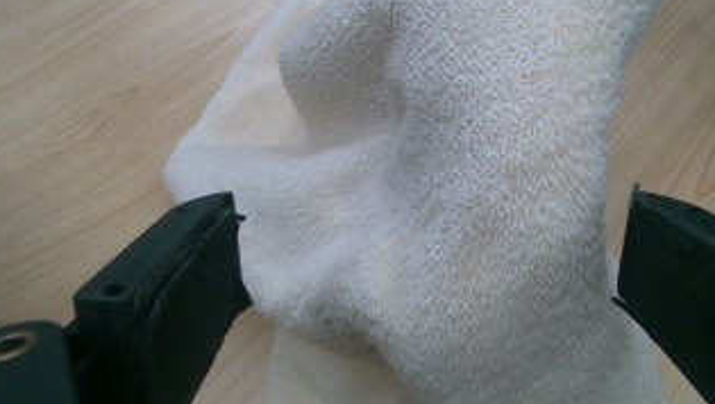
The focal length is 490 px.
The towel at pixel (466, 166) is at a depth of 9.2 cm.
The surface at (568, 200) is at a depth of 8.4 cm.
The surface at (10, 53) is at a depth of 31.8 cm.
The surface at (178, 305) is at a depth of 7.4 cm.
